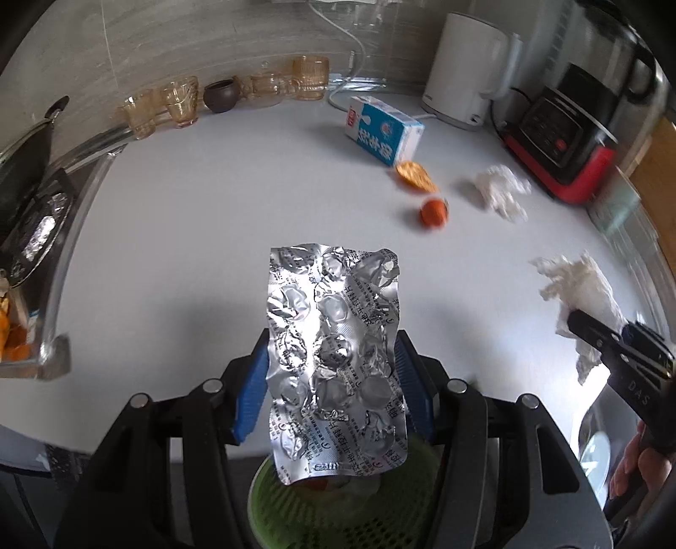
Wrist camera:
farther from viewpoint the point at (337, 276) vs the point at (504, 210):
the point at (504, 210)
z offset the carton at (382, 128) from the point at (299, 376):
7 inches
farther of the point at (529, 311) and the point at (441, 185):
the point at (441, 185)
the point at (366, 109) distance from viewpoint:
12 inches
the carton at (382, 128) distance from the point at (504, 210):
8 inches
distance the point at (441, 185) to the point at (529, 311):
8 inches
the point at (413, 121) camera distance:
11 inches
